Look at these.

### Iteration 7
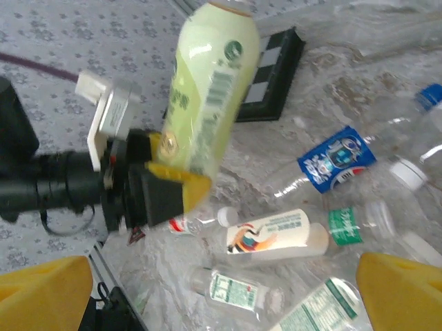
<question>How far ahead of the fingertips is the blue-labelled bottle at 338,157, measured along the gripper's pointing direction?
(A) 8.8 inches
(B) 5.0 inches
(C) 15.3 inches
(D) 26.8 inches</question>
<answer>(A)</answer>

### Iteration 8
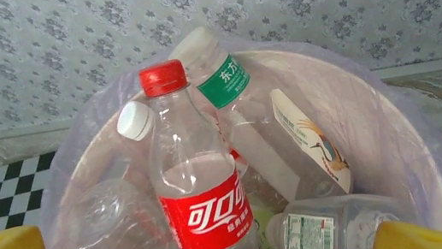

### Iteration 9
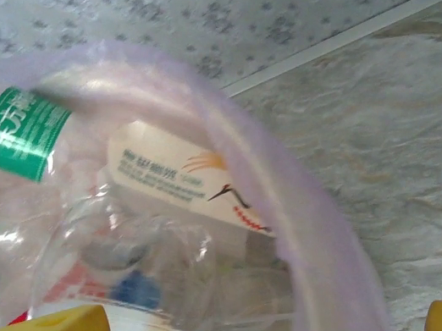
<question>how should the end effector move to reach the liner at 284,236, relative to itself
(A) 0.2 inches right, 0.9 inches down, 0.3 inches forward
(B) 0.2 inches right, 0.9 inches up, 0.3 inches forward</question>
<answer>(B)</answer>
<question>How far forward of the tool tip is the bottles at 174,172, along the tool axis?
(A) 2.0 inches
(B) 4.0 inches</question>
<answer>(B)</answer>
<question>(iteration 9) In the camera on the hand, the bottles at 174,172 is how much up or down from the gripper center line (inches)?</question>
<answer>0.2 inches up.</answer>
